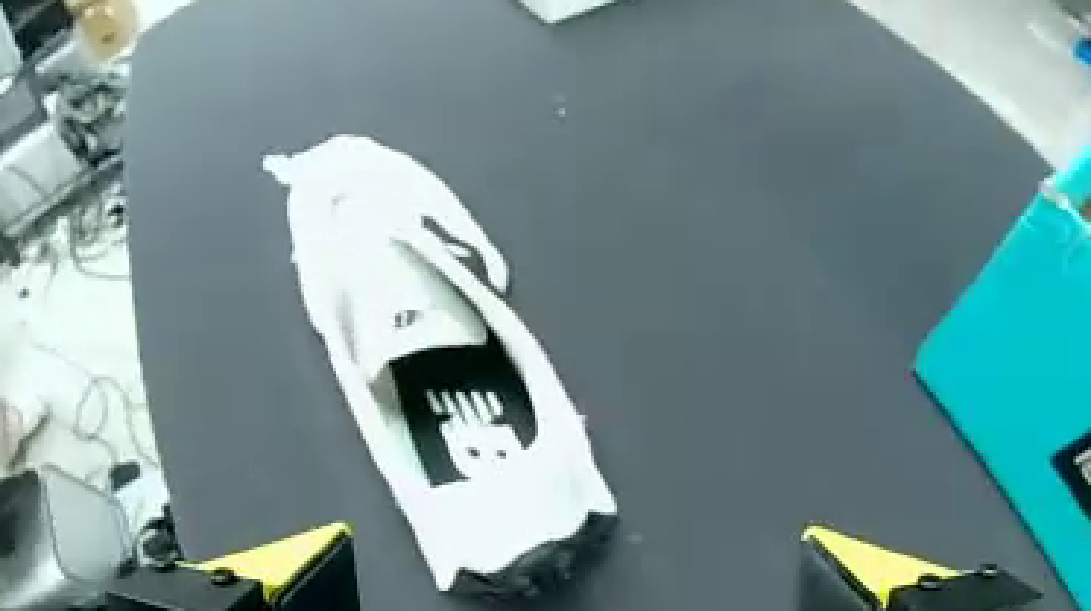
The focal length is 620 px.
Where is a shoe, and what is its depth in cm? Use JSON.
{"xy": [463, 407], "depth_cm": 28.2}
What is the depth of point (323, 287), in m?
0.26
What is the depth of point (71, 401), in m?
1.15
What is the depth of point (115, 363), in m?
1.20
